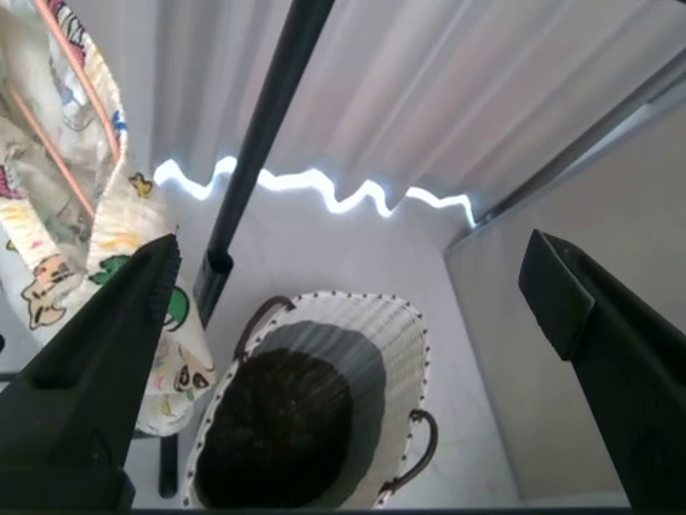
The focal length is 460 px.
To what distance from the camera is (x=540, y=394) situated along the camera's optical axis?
4.197 feet

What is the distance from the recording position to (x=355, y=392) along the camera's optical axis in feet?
3.566

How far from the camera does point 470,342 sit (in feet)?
4.899

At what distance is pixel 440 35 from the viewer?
3.491 ft

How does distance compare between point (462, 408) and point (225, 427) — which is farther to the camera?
point (462, 408)

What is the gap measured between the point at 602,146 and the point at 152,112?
1.118m

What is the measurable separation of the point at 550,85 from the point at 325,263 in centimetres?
78.7

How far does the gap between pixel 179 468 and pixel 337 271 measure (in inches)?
27.18

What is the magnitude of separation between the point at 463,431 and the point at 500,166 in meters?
0.847

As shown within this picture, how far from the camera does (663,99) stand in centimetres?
111.6

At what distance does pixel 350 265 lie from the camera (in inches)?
57.02

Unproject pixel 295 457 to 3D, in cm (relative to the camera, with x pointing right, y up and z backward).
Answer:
(-11.5, -47.8, -110.1)

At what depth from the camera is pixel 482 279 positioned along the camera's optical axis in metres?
1.477

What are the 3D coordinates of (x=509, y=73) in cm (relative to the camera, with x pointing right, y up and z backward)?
(42.9, 47.4, -121.1)

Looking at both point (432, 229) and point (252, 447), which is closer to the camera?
point (252, 447)

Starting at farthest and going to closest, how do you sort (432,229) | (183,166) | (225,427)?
(432,229), (183,166), (225,427)

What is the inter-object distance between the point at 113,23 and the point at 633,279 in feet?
4.171

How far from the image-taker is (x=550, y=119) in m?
1.367

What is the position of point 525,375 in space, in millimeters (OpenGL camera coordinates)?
(512, -332, -1326)

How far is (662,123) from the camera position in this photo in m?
1.069

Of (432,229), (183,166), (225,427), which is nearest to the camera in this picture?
(225,427)

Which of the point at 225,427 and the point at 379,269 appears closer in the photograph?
the point at 225,427

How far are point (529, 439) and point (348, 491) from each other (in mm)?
679
